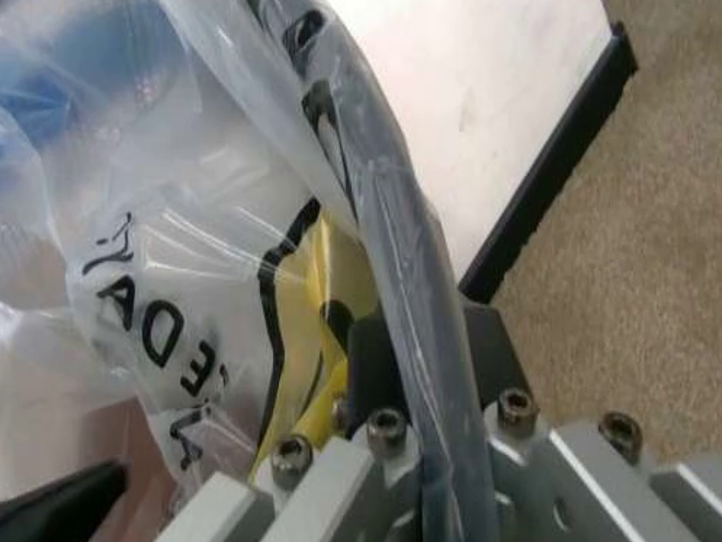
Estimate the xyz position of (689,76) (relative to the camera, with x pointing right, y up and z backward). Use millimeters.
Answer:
(345, 153, -495)

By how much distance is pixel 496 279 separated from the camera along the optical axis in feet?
1.812

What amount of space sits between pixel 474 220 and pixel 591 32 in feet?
0.648

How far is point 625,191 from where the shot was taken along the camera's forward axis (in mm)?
496

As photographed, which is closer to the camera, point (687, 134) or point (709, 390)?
point (709, 390)

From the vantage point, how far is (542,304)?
1.678 feet

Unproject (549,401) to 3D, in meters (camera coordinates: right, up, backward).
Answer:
(0.189, -0.098, -0.465)

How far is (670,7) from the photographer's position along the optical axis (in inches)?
21.48

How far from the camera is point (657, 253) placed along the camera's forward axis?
44.9cm

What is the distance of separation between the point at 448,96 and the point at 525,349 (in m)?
0.216

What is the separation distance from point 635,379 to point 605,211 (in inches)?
5.88

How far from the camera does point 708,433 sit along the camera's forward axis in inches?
14.42

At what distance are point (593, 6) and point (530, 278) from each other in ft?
0.741

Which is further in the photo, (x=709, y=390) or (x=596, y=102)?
(x=596, y=102)

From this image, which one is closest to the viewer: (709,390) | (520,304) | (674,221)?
(709,390)

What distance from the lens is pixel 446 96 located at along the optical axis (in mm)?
462

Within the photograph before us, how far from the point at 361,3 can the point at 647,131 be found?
0.329 m

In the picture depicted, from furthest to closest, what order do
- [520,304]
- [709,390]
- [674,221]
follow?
[520,304] → [674,221] → [709,390]

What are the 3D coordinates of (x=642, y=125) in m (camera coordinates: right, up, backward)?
(0.306, 0.118, -0.511)

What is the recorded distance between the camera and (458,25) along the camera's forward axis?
44.4cm

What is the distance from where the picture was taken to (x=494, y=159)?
1.668ft

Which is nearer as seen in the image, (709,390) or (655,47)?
(709,390)

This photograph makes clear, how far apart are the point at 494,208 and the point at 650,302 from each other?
0.169 meters
